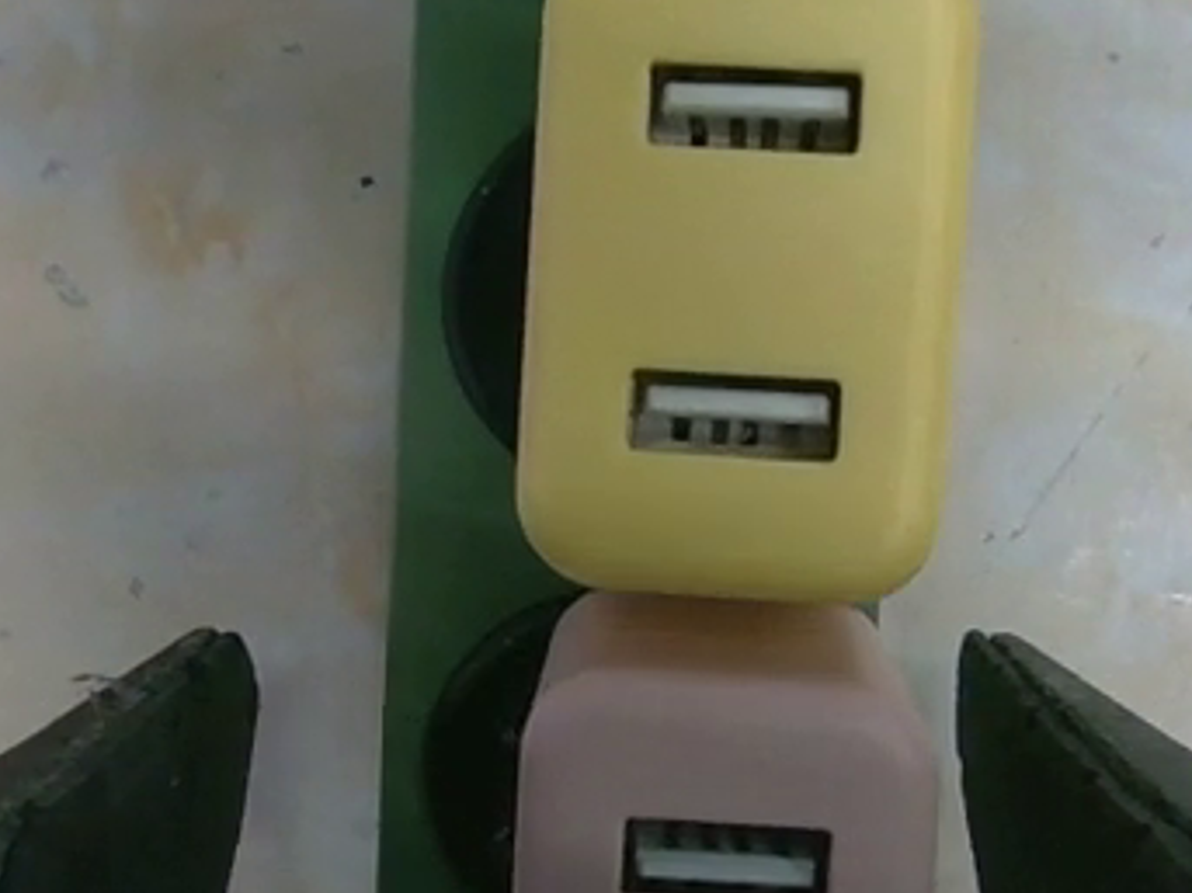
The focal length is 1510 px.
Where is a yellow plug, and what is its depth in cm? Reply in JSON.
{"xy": [755, 81], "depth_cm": 8.8}
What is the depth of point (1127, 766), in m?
0.109
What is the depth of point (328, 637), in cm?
17.0
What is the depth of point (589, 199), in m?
0.088
